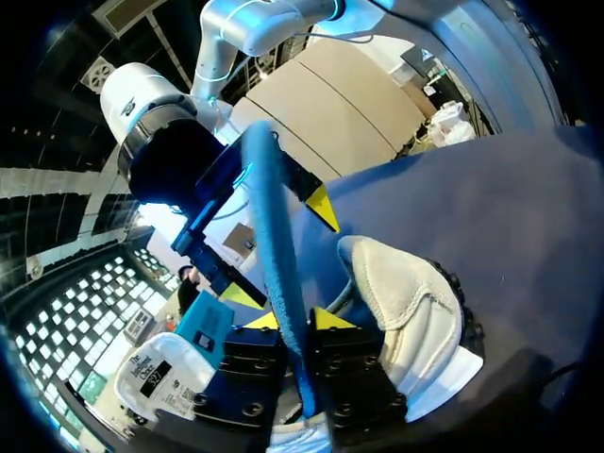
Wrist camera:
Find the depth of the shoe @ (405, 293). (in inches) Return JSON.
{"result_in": 3.2}
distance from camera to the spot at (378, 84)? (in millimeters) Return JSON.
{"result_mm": 1932}
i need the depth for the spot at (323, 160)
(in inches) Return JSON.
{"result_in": 82.0}
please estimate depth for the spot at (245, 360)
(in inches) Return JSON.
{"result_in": 2.6}
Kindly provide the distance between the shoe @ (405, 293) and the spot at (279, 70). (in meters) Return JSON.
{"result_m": 2.542}
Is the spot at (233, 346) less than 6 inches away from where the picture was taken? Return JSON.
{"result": true}
